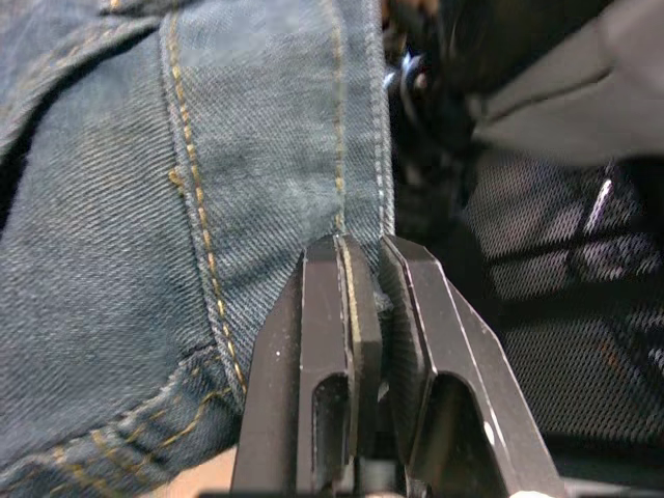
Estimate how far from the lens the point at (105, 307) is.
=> around 8.7cm
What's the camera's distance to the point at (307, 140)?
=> around 10.6cm
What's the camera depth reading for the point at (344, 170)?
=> around 10.6cm
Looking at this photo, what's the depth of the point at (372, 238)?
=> around 10.1cm
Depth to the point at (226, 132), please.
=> around 9.7cm
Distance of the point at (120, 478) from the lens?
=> around 8.7cm
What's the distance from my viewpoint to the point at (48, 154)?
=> around 9.4cm
